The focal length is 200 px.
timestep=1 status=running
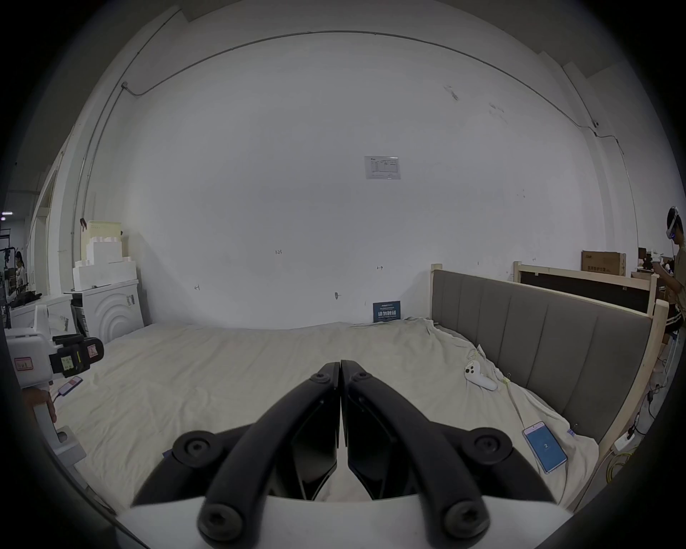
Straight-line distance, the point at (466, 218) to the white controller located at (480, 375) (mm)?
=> Straight line: 1112 millimetres.
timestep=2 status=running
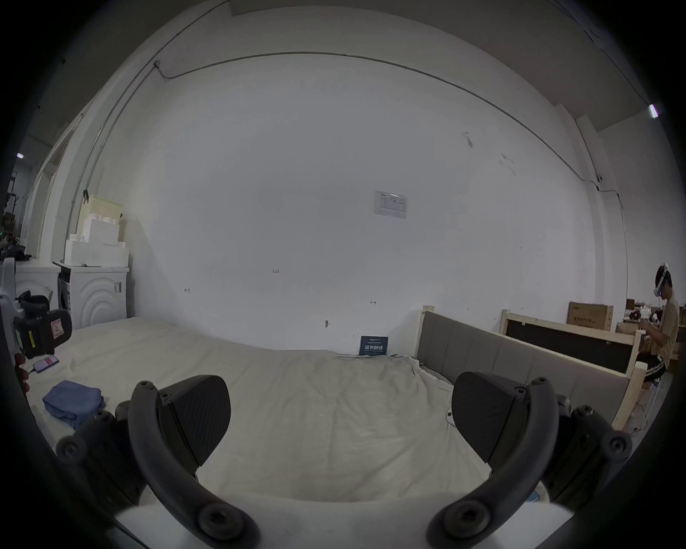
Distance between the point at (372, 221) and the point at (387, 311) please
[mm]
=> Close to 579 millimetres.
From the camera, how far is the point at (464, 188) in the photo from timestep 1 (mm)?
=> Roughly 1201 millimetres from the viewpoint.
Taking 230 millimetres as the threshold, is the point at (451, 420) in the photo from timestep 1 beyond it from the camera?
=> Yes
